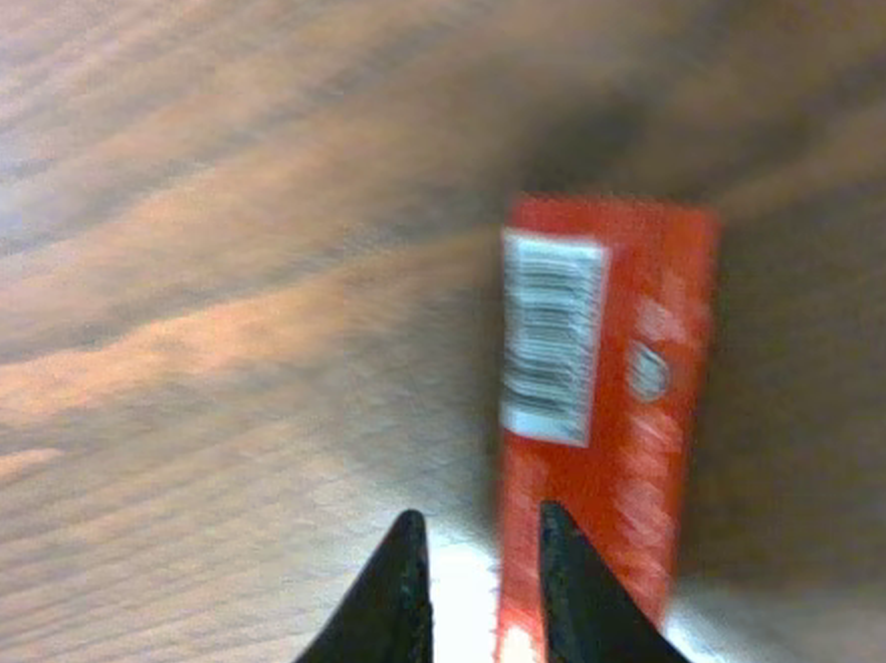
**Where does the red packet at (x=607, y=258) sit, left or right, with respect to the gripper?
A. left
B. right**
B.

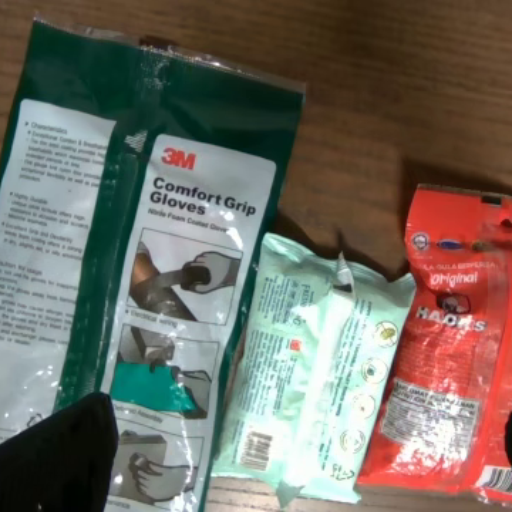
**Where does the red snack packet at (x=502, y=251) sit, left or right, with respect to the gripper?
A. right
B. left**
A.

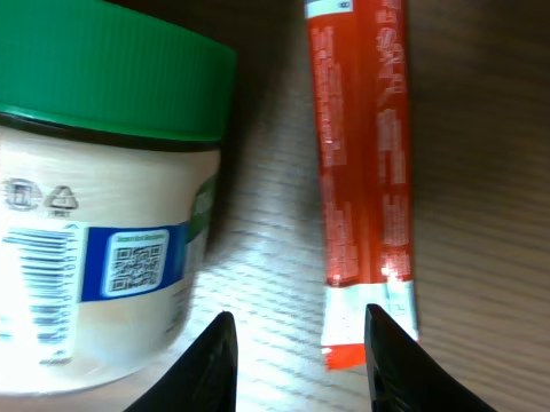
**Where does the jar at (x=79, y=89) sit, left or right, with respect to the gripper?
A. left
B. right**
A.

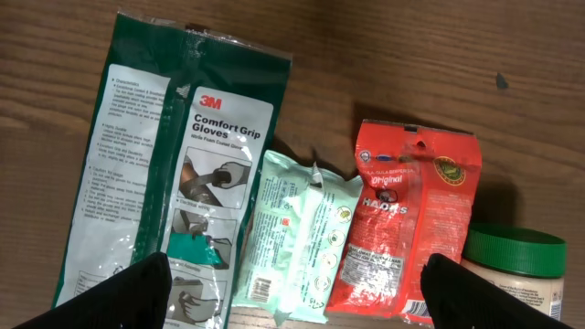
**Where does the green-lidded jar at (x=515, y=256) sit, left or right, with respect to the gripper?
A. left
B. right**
B.

